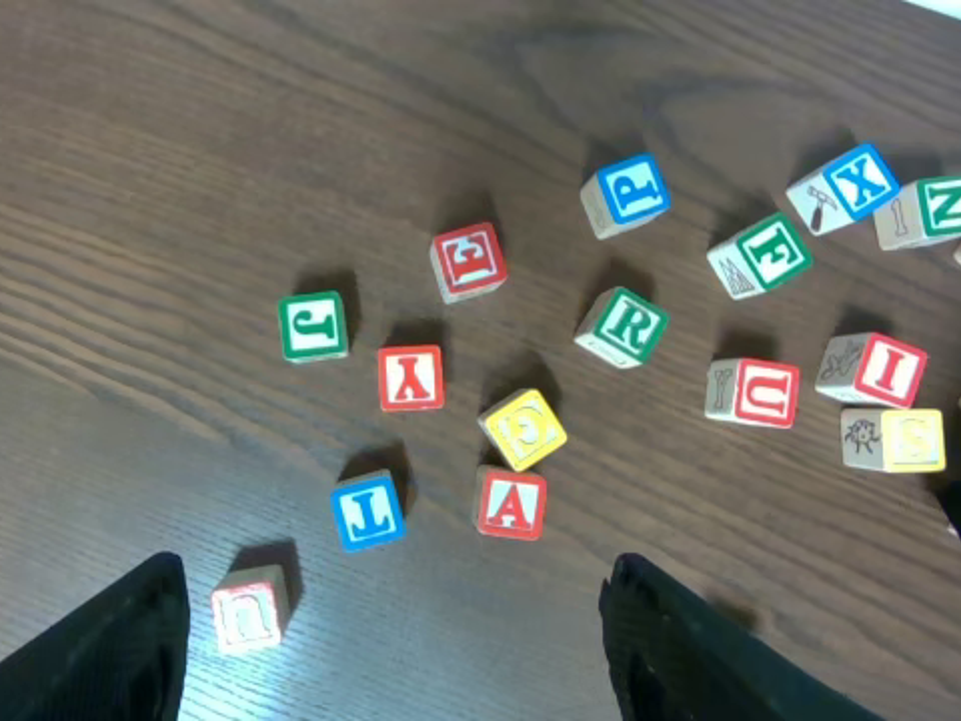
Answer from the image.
If the two objects switched spots, which would shift right in the camera's view, the yellow cube at (x=521, y=427) or the blue-lettered cube at (x=367, y=499)? -> the blue-lettered cube
After rotating this photo by 360 degrees, is the yellow cube at (x=521, y=427) to the right or left of the blue-lettered cube at (x=367, y=499)? -> right
